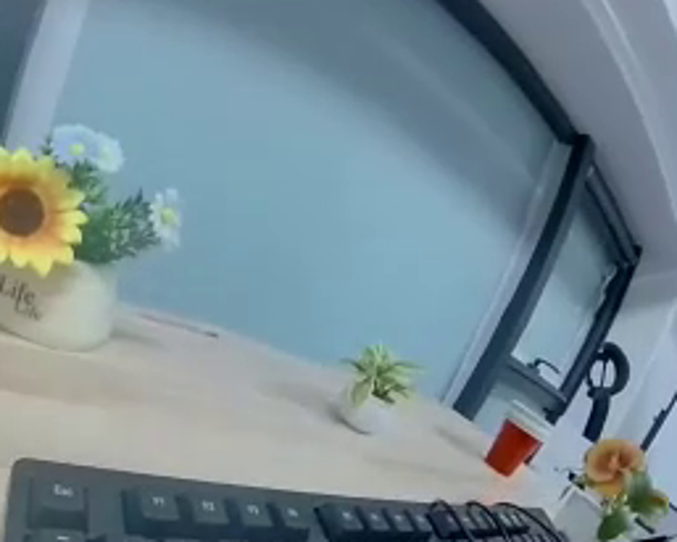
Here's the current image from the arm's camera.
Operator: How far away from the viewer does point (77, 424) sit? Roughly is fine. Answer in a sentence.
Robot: The camera is 7 in from point (77, 424).
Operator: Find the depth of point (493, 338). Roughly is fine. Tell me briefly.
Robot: Maybe 60 in.
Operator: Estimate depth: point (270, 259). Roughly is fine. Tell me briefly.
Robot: Approximately 40 in.
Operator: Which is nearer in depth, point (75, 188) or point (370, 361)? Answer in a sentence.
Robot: Point (75, 188) is the nearer one.
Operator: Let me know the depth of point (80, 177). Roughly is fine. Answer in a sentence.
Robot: I'd estimate 10 in.
